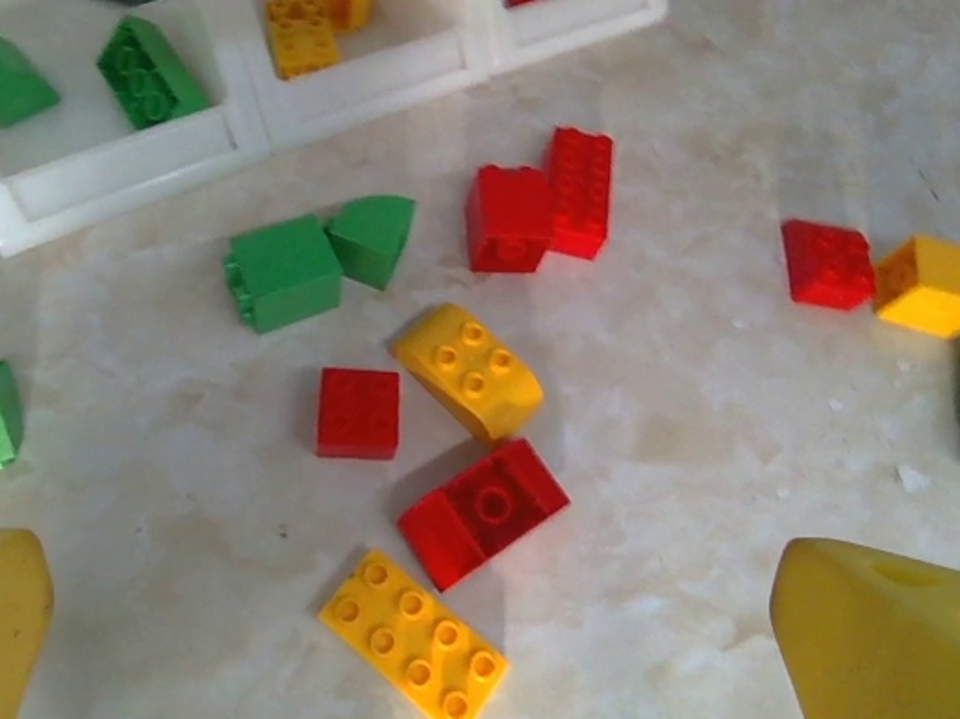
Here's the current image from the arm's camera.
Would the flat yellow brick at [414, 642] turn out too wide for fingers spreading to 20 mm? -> yep
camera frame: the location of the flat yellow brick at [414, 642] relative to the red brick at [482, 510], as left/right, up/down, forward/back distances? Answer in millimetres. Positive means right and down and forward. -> [-26, 42, -15]
